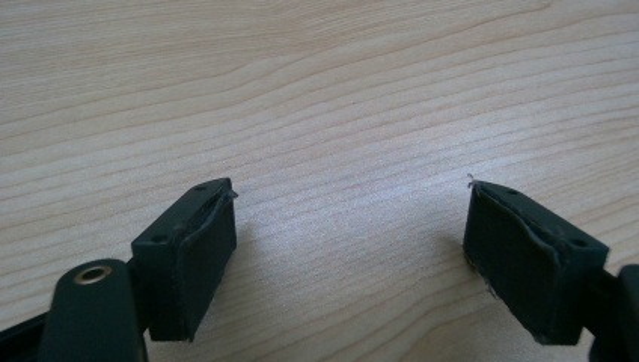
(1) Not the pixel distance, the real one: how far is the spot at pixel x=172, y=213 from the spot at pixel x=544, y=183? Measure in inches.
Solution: 5.1in
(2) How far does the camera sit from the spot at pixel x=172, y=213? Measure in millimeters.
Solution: 74mm
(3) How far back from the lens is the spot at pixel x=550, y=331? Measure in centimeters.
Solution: 6.5cm
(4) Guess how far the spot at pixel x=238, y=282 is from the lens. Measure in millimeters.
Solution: 106mm
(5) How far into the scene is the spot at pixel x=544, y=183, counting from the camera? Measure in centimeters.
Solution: 12.3cm
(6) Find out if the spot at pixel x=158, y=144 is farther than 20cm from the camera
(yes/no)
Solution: no
